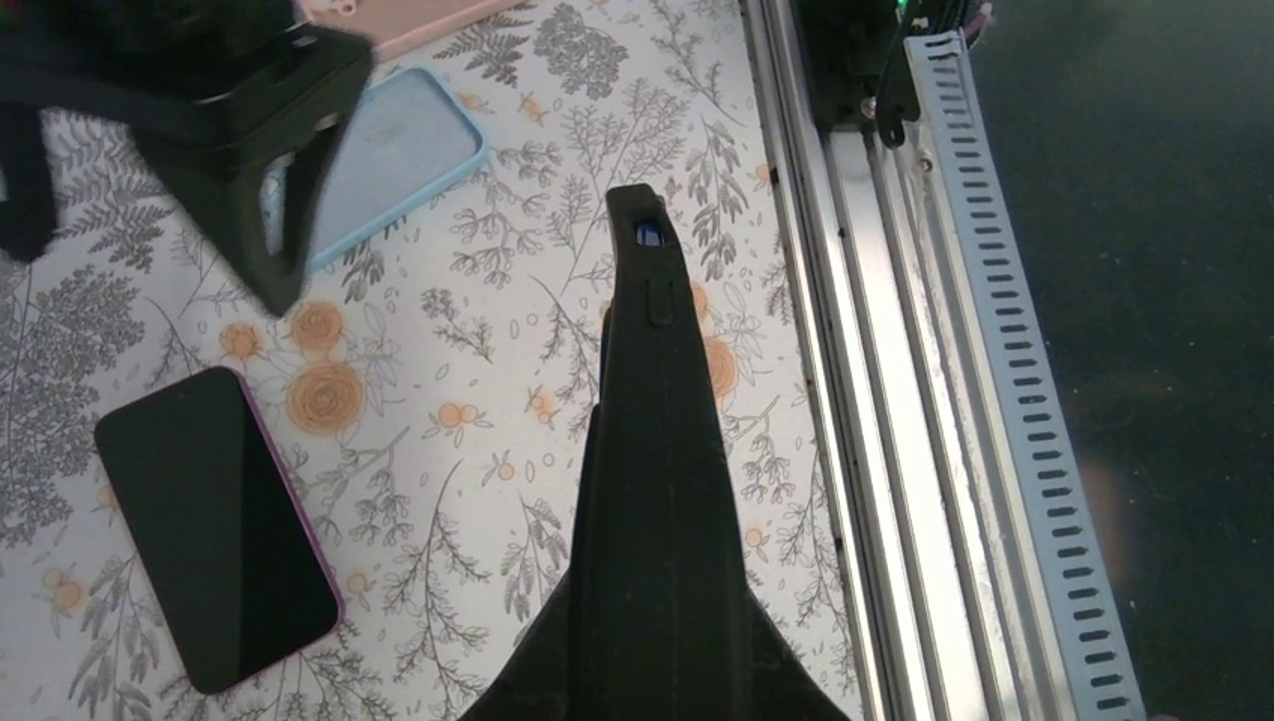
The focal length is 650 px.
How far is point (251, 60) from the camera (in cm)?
12.9
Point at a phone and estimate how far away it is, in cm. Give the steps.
Position in the image: (209, 506)
Edges: (157, 393), (275, 661)
Apparent span = √((275 - 157)² + (661 - 393)²) = 293 px
Physical span ≈ 14.4 cm
Depth = focal length × physical span / apparent span = 650 × 14.4 / 293 = 31.9 cm
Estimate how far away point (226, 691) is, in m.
0.30
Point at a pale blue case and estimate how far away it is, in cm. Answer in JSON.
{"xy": [413, 149], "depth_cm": 38.1}
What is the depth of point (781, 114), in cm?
42.2
